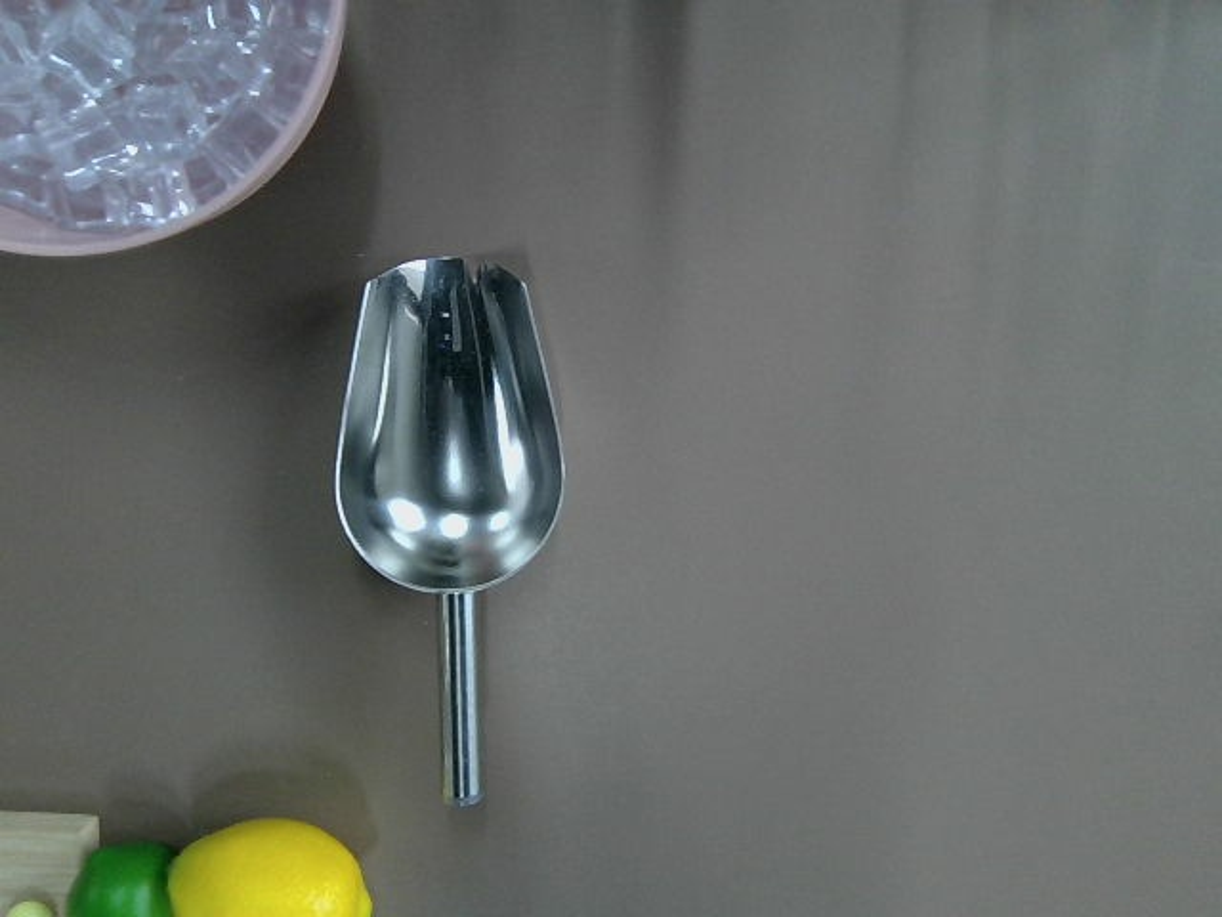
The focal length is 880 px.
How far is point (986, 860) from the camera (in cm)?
47.3
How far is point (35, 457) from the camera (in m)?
0.402
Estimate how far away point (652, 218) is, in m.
0.405
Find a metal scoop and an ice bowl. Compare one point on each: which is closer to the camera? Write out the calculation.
Metal scoop: pixel (447, 467), depth ~ 38.5 cm
Ice bowl: pixel (149, 113), depth ~ 32.4 cm
Compare the depths: 32.4 < 38.5
Answer: ice bowl
